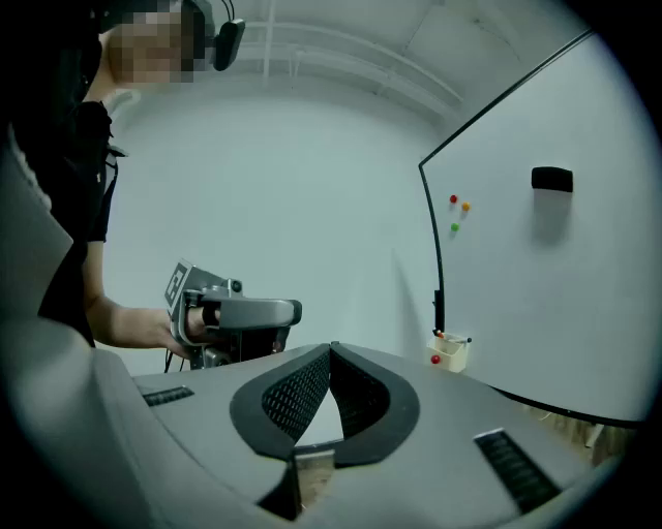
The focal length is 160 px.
What's the distance from my viewpoint to pixel (381,364)? (in inches) A rough figure will do.
3 inches from the camera.
I'm trying to figure out how much farther back pixel (329,311) is than pixel (435,338). Any idea? (in inches) A rough figure will do.
14 inches.
At what distance from the camera does pixel (450,253) appear? (in inches) A rough figure will do.
That's 19 inches.
Which of pixel (426,174) or pixel (314,284) is the shorter distance from the camera?
The closer one is pixel (426,174).
What's the camera depth reading for pixel (445,166)? (in inches) A rough figure will do.
That's 18 inches.
